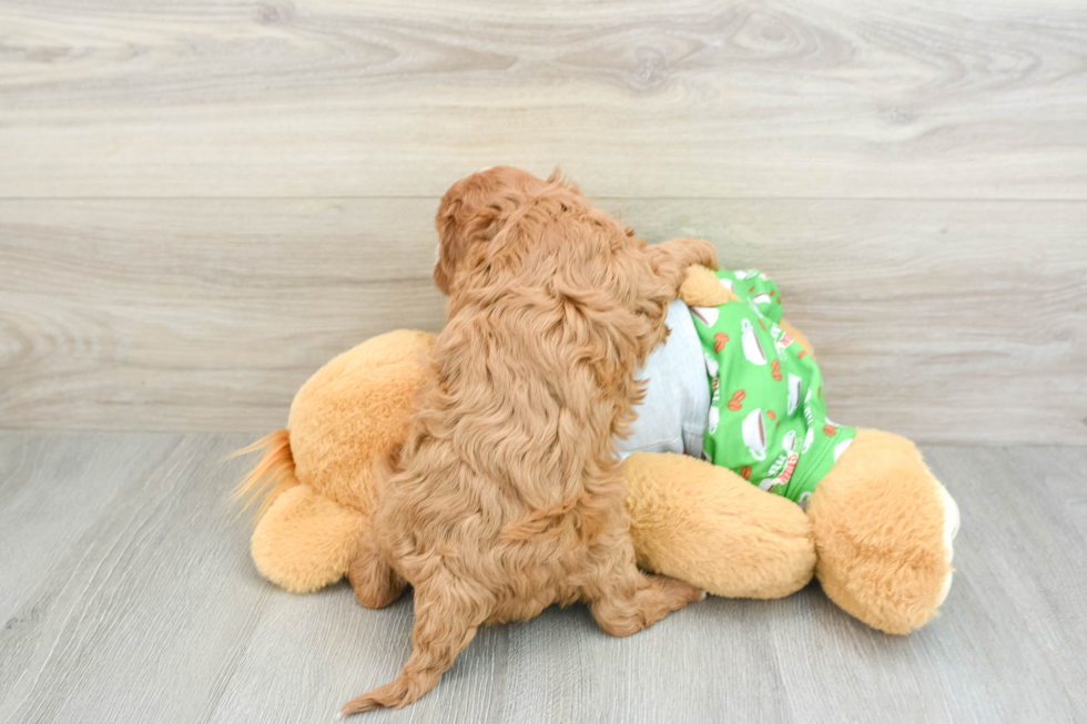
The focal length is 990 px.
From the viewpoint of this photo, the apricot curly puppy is 57.8 cm away.
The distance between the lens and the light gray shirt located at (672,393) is 65.8 cm.
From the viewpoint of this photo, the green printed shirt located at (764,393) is 65.8 cm away.
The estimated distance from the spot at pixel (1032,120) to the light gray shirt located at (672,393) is 33.8 cm.
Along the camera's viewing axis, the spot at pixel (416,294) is 79.4 cm out.
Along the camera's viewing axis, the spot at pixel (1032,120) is 72.0 cm out.
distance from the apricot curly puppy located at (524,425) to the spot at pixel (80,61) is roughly 45.7 cm
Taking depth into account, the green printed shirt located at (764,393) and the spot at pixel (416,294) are 29.2 cm apart.
